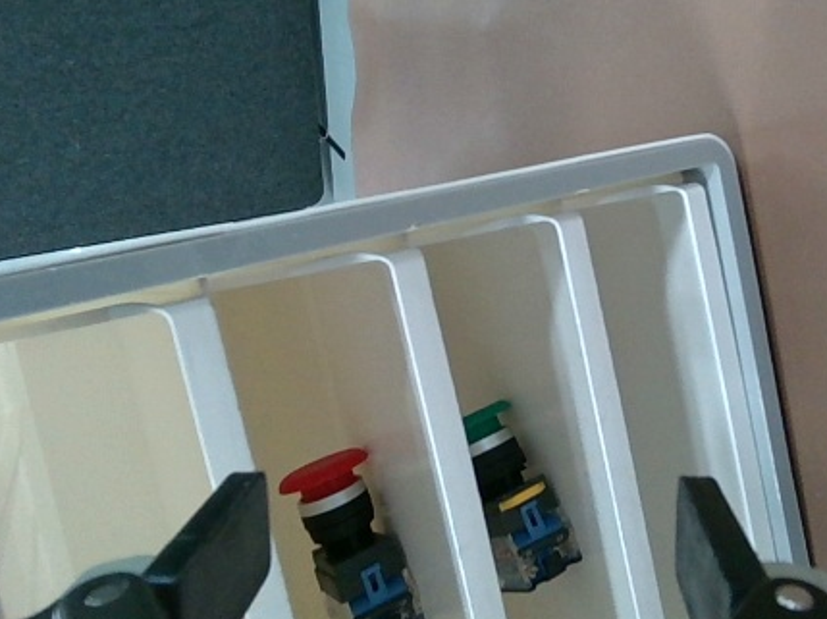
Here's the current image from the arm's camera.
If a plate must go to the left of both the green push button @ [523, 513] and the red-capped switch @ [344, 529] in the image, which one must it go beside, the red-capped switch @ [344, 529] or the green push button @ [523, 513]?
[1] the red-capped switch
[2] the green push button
1
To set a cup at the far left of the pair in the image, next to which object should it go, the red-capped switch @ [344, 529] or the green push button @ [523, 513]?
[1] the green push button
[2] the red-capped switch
2
